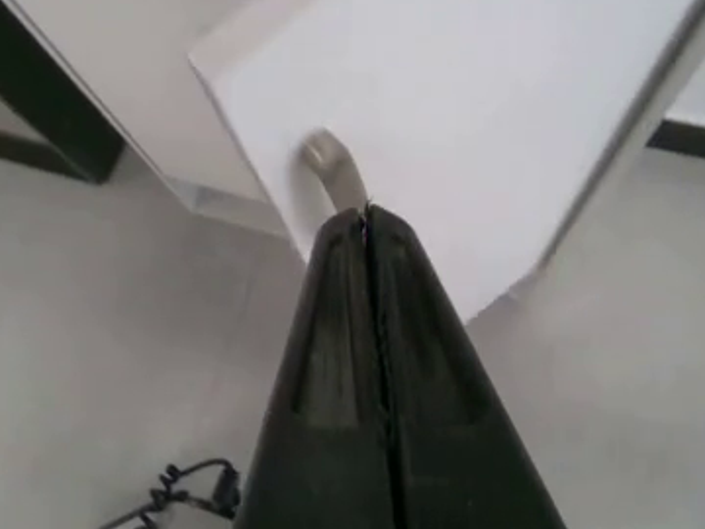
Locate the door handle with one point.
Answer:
(322, 153)

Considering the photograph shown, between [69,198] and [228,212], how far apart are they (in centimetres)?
32.0

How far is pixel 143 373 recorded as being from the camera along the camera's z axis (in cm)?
109.5

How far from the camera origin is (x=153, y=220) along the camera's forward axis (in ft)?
3.825

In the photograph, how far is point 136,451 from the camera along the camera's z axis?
3.486 feet

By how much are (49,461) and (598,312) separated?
0.949m

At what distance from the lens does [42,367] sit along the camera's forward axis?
1117mm

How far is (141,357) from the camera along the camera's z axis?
1.103 metres

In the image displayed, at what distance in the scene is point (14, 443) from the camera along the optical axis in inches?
42.78

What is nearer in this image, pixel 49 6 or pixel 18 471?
pixel 49 6

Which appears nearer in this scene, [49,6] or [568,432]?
[49,6]

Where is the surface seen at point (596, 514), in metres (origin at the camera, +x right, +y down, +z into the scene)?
(0.360, 0.370, 0.969)

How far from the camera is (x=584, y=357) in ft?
3.371

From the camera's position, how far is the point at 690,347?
101.6 cm

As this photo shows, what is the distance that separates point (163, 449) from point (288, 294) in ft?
1.094

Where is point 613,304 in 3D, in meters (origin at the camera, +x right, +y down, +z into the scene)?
(0.414, 0.063, 1.042)

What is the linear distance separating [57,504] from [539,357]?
32.85 inches

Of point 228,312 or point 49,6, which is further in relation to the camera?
point 228,312
